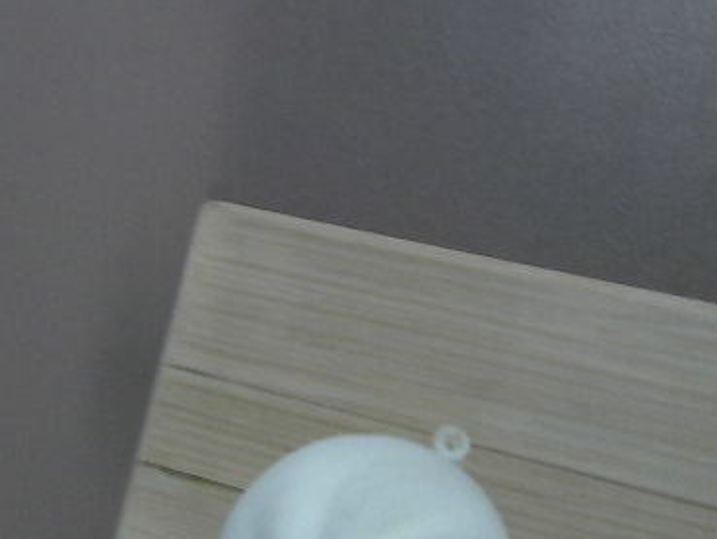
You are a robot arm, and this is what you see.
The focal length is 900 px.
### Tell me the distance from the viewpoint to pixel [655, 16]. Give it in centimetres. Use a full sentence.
Pixel [655, 16] is at a depth of 22.7 centimetres.

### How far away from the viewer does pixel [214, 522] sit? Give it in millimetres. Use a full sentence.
Measured from the camera, pixel [214, 522] is 203 millimetres away.

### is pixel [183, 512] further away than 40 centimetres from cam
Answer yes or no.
No

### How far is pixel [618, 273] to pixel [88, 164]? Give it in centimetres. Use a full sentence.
The estimated distance from pixel [88, 164] to pixel [618, 273] is 14.0 centimetres.

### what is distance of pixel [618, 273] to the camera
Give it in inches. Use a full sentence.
Measured from the camera, pixel [618, 273] is 8.6 inches away.

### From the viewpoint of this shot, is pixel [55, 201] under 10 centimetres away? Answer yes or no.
No

